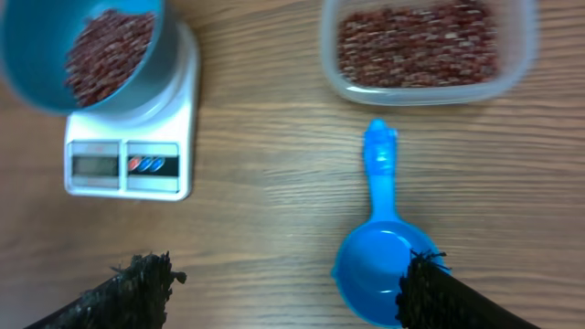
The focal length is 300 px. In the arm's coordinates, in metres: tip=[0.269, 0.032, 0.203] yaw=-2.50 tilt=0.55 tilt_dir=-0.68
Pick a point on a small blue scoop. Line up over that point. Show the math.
Small blue scoop: at (375, 255)
Where the gripper would land: (321, 217)
Offset right in the image ≈ 0.050 m
Offset up in the image ≈ -0.034 m
Image right, in the arm's axes = (cos(yaw), sin(yaw)) = (cos(-2.50), sin(-2.50)) = (-0.801, -0.598)
Image up, in the arm's axes = (-sin(yaw), cos(yaw)) = (0.598, -0.801)
Move = offset right × image right + offset up × image up = 0.050 × (-0.801, -0.598) + (-0.034) × (0.598, -0.801) = (-0.060, -0.003) m
Target = tip + move = (0.269, 0.032) + (-0.060, -0.003) = (0.209, 0.029) m
Distance to move = √((-0.060)² + (-0.003)²) = 0.060 m
Lined up to begin with (within 0.02 m)? 0.060 ≥ 0.02, so no
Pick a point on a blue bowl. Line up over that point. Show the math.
Blue bowl: at (43, 24)
Where the gripper would land: (321, 217)
Offset right in the image ≈ -0.279 m
Offset up in the image ≈ 0.196 m
Image right, in the arm's axes = (cos(yaw), sin(yaw)) = (cos(-2.50), sin(-2.50)) = (-0.801, -0.598)
Image up, in the arm's axes = (-sin(yaw), cos(yaw)) = (0.598, -0.801)
Move = offset right × image right + offset up × image up = -0.279 × (-0.801, -0.598) + 0.196 × (0.598, -0.801) = (0.341, 0.010) m
Target = tip + move = (0.269, 0.032) + (0.341, 0.010) = (0.610, 0.042) m
Distance to move = √(0.341² + 0.010²) = 0.341 m
Lined up to begin with (within 0.02 m)? 0.341 ≥ 0.02, so no
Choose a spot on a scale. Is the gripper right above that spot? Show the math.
Scale: at (129, 155)
Where the gripper would land: (321, 217)
Offset right in the image ≈ -0.214 m
Offset up in the image ≈ 0.066 m
Image right, in the arm's axes = (cos(yaw), sin(yaw)) = (cos(-2.50), sin(-2.50)) = (-0.801, -0.598)
Image up, in the arm's axes = (-sin(yaw), cos(yaw)) = (0.598, -0.801)
Move = offset right × image right + offset up × image up = -0.214 × (-0.801, -0.598) + 0.066 × (0.598, -0.801) = (0.211, 0.075) m
Target = tip + move = (0.269, 0.032) + (0.211, 0.075) = (0.480, 0.107) m
Distance to move = √(0.211² + 0.075²) = 0.224 m
Lined up (within 0.02 m)? 0.224 ≥ 0.02, so no
